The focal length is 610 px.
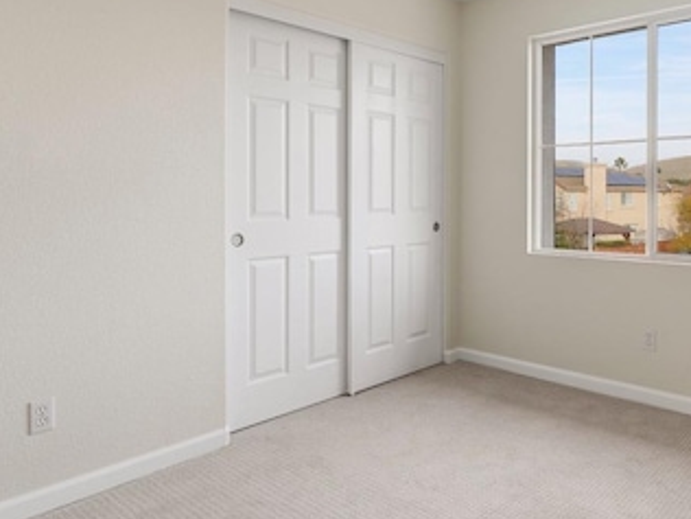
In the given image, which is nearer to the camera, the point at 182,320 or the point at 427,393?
the point at 182,320

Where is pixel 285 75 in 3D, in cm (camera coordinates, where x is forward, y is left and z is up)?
(334, 30, 100)

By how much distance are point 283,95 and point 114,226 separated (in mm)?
1107

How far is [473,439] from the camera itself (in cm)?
298

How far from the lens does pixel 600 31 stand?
3.33 meters

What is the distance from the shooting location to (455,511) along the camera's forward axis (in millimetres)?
2342

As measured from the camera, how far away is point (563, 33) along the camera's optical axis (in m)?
3.50

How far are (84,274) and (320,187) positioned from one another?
4.24ft

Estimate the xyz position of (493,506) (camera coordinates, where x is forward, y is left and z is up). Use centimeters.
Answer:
(235, -58, -94)

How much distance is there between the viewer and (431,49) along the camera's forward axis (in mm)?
3935

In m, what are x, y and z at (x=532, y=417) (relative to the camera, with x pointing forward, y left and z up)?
(3.19, -1.01, -0.84)

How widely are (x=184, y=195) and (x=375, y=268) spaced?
4.34 ft

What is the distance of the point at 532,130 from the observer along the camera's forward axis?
146 inches

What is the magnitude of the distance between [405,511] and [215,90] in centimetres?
202

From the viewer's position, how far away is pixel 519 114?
3754 mm

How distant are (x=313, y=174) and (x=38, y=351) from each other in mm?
1529

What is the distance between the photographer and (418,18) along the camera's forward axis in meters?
3.83

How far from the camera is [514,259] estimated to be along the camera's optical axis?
3895 mm

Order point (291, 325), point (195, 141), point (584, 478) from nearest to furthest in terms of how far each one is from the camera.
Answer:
1. point (584, 478)
2. point (195, 141)
3. point (291, 325)

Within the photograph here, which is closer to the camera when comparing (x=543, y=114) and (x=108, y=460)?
(x=108, y=460)

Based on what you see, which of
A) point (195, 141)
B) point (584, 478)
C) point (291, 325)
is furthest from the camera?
point (291, 325)

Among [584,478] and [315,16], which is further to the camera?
[315,16]

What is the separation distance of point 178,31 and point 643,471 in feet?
9.24
